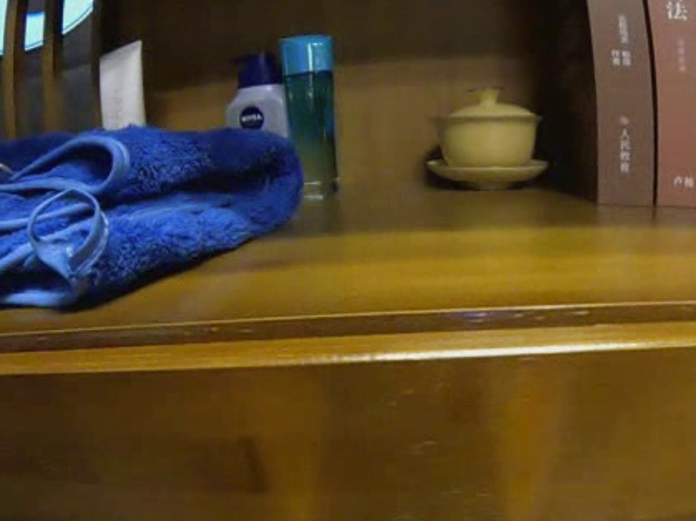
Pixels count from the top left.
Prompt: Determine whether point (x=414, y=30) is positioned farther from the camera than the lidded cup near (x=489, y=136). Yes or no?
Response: Yes.

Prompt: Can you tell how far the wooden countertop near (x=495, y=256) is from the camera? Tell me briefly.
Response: Measured from the camera, the wooden countertop near (x=495, y=256) is 7.0 inches away.

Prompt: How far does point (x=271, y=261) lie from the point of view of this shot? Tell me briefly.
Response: Point (x=271, y=261) has a depth from the camera of 7.7 inches.

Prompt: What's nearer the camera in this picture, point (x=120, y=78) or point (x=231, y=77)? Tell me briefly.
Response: Looking at point (x=120, y=78) and point (x=231, y=77), what sits nearer the lens is point (x=120, y=78).

